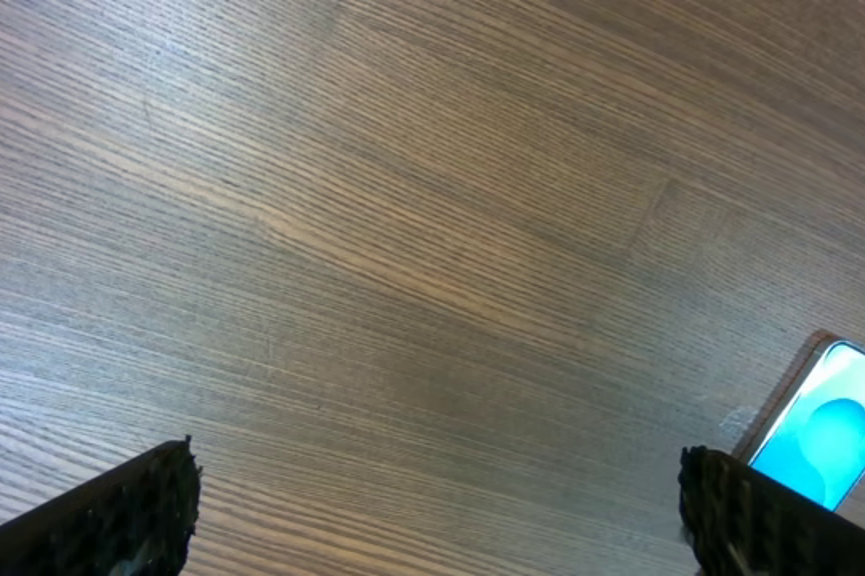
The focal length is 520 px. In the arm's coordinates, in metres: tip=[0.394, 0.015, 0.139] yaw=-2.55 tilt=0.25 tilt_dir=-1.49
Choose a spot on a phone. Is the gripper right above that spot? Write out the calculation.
Phone: at (852, 400)
Where the gripper would land: (407, 285)
Gap right in the image ≈ 0.243 m
Gap up in the image ≈ -0.069 m
Image right, in the arm's axes = (cos(yaw), sin(yaw)) = (cos(-2.55), sin(-2.55)) = (-0.830, -0.558)
Image up, in the arm's axes = (-sin(yaw), cos(yaw)) = (0.558, -0.830)
Move = gap right × image right + gap up × image up = 0.243 × (-0.830, -0.558) + (-0.069) × (0.558, -0.830) = (-0.240, -0.078) m
New position = tip + move = (0.394, 0.015) + (-0.240, -0.078) = (0.154, -0.063) m
Distance to move = √((-0.240)² + (-0.078)²) = 0.252 m
Lined up (within 0.02 m)? 0.252 ≥ 0.02, so no
